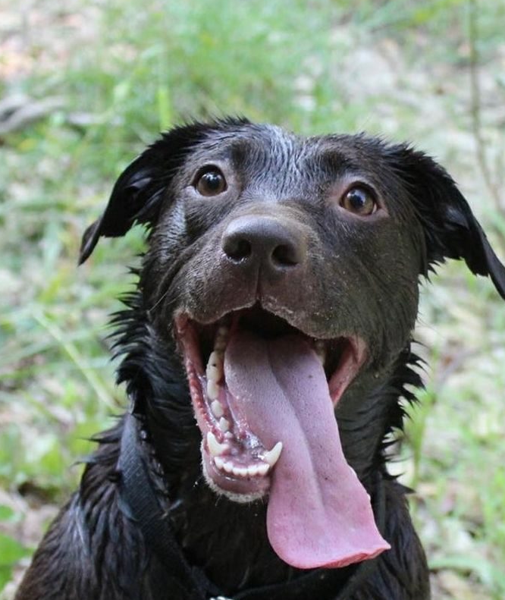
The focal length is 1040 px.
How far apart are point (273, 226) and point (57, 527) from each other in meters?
1.10

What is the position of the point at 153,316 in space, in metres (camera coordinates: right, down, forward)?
(-0.24, 0.04, 2.52)

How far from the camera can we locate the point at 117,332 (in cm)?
271

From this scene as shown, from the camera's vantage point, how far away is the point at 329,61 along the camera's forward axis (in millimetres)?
6180

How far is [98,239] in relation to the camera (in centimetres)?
275

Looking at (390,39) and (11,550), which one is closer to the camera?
(11,550)

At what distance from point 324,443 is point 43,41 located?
561 cm

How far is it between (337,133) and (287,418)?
0.89 meters

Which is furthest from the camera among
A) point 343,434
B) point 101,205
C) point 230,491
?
point 101,205

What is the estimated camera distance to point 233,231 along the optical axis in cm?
206

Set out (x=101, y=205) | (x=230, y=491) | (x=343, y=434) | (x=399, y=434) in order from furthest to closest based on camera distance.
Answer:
1. (x=101, y=205)
2. (x=399, y=434)
3. (x=343, y=434)
4. (x=230, y=491)

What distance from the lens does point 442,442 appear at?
4.43 metres

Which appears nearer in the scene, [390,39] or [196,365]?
[196,365]

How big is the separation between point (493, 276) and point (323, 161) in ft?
1.65

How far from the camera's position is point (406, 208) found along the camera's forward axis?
8.70 ft

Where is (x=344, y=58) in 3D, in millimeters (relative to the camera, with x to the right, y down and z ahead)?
(619, -1620, 7015)

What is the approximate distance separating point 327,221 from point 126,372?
2.18ft

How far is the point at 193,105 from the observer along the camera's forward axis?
5809mm

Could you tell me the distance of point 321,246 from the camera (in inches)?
88.5

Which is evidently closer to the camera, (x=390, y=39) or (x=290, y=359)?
(x=290, y=359)

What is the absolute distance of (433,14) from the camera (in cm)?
609

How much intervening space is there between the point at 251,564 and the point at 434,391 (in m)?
2.06

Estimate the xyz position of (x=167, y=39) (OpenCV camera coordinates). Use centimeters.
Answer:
(-48, -145, 584)
